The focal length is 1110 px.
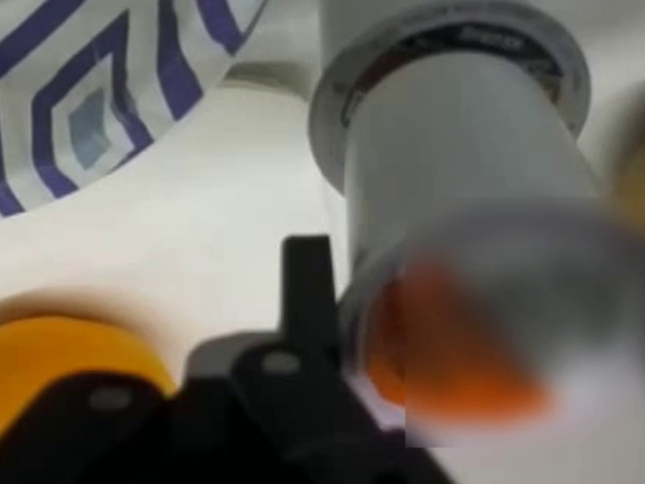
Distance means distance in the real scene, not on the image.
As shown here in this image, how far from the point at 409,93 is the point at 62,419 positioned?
83 mm

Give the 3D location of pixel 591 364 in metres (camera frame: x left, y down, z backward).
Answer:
(-0.038, 0.017, -0.162)

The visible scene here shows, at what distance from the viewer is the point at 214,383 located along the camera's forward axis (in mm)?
131

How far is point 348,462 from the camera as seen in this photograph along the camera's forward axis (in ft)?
0.33

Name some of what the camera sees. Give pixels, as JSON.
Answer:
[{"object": "orange", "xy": [29, 390]}]

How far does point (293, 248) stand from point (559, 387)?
43mm

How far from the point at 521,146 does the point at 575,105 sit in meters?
0.04

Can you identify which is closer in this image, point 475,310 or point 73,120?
point 475,310

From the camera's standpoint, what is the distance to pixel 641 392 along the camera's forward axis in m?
0.16

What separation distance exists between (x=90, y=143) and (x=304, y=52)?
0.178 ft

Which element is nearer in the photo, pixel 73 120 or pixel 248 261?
pixel 73 120

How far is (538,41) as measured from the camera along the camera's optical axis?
0.18 meters

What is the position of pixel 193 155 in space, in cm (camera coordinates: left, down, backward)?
(2.9, -1.9, -24.7)

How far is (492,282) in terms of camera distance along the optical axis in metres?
0.15

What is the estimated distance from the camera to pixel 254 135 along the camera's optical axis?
245 mm

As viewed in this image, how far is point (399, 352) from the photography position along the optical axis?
15.7cm

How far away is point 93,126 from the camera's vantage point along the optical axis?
0.20 metres
